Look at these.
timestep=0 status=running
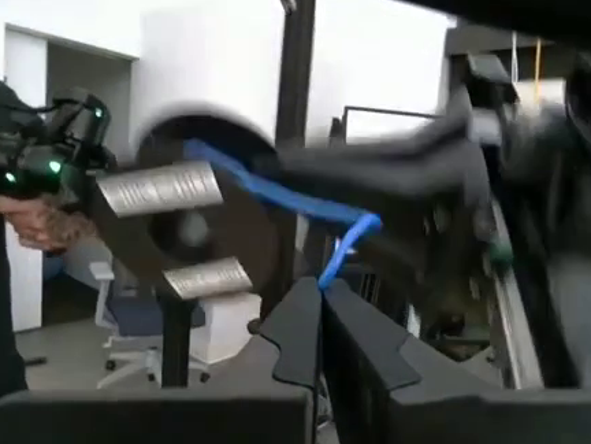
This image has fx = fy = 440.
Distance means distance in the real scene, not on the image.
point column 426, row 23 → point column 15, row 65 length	286 cm
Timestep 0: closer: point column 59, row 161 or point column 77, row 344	point column 59, row 161
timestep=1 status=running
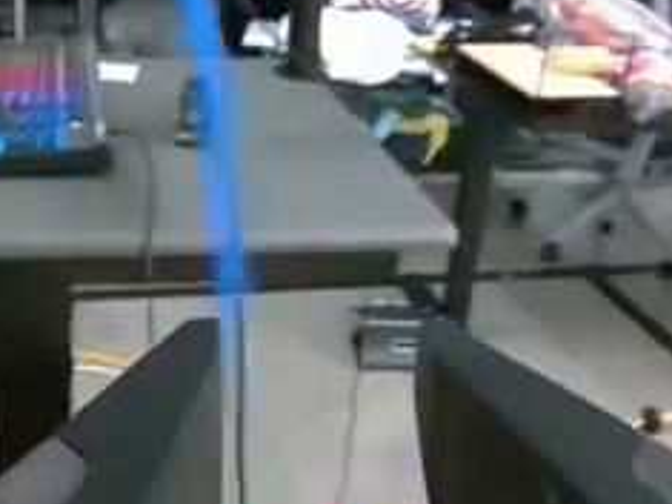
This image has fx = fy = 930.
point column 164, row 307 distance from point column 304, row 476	81 cm
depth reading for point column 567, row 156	357 cm
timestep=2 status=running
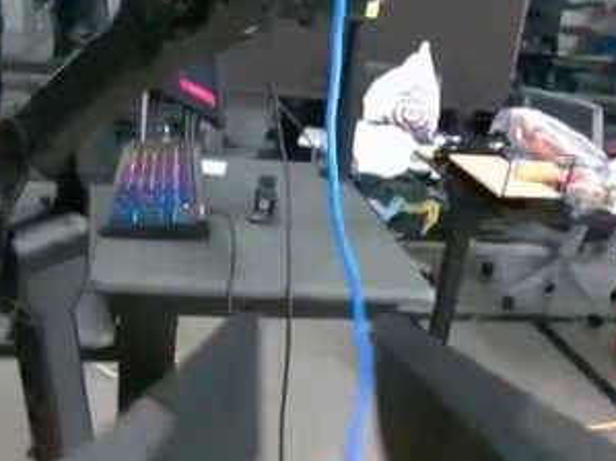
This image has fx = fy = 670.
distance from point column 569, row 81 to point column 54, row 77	373 cm
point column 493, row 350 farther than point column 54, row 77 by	240 cm
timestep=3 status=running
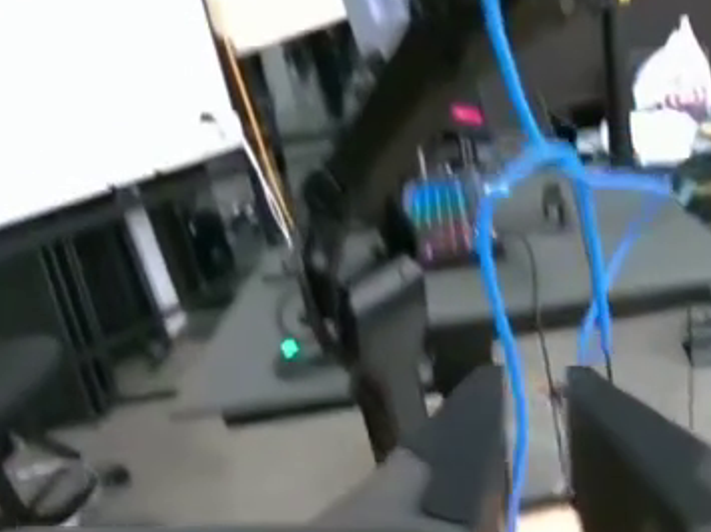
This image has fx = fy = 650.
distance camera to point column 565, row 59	293 cm
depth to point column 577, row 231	96 cm
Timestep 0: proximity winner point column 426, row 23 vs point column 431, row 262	point column 431, row 262
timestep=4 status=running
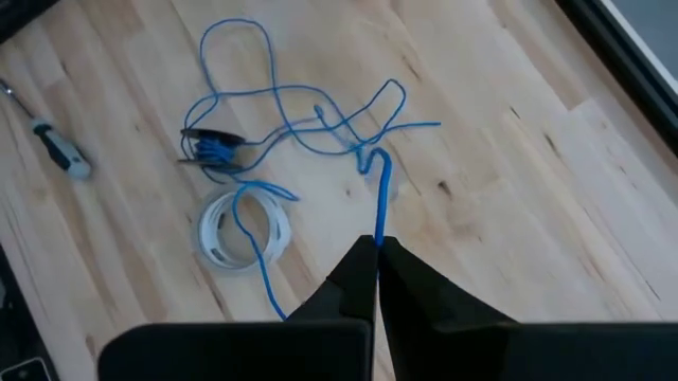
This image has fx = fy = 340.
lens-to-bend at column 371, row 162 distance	38 cm
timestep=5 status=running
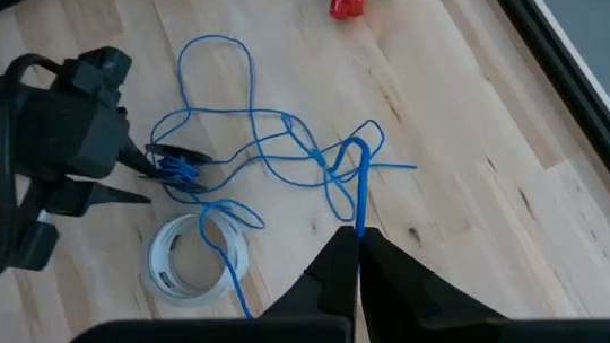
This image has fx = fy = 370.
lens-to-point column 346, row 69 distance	41 cm
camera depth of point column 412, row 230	37 cm
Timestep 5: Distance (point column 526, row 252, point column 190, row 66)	42 cm
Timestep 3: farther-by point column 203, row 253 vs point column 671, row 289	274 cm
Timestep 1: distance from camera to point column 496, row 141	235 cm
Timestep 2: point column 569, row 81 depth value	372 cm
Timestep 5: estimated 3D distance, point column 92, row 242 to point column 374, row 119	34 cm
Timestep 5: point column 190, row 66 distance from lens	44 cm
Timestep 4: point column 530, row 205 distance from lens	35 cm
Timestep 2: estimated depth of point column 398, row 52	318 cm
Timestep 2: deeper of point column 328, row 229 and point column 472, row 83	point column 472, row 83
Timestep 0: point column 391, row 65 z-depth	316 cm
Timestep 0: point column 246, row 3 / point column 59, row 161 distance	257 cm
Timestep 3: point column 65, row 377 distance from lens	275 cm
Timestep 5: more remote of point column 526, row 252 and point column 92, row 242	point column 92, row 242
